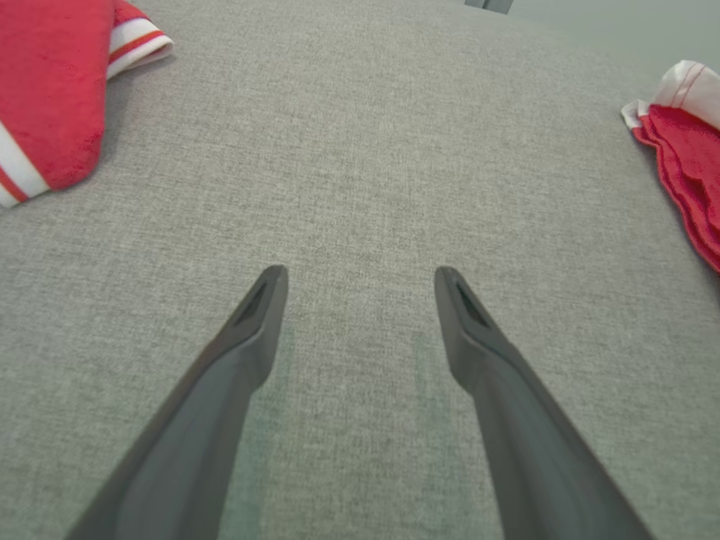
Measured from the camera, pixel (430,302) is 0.13 m away.
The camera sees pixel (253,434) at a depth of 0.11 m.
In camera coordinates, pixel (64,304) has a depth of 0.11 m.
